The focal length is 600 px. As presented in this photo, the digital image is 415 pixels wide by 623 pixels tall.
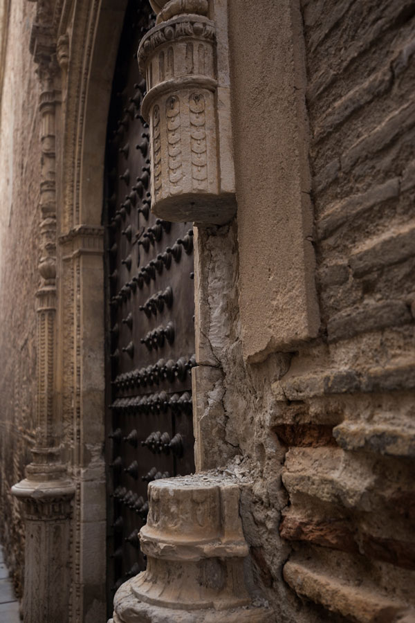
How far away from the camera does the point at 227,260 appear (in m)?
1.77

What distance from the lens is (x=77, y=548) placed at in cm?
390

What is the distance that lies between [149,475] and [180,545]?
177 centimetres

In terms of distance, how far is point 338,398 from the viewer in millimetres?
1199

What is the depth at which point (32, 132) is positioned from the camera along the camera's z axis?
5.64 meters

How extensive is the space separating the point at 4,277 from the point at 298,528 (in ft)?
28.3

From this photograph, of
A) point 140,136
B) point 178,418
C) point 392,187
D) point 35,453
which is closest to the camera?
point 392,187

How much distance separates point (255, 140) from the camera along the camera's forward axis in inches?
59.8

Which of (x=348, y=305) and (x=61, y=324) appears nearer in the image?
(x=348, y=305)

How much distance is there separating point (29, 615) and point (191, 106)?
355 cm

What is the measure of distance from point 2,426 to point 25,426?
3.70 metres

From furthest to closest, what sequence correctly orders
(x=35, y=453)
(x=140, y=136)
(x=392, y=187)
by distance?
1. (x=35, y=453)
2. (x=140, y=136)
3. (x=392, y=187)

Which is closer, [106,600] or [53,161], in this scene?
[106,600]

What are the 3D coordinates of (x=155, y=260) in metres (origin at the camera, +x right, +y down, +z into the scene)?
(-0.28, -0.27, 3.17)

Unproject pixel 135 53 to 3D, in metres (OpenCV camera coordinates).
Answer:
(-0.45, -1.60, 3.72)

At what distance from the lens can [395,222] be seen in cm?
107

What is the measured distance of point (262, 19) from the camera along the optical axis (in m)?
1.50

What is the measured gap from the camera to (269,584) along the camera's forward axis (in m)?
1.40

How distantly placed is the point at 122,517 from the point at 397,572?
302 cm

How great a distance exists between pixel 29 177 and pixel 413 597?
5641mm

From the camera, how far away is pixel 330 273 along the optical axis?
1245mm

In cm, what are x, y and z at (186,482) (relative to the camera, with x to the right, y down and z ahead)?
(-5, 44, 156)
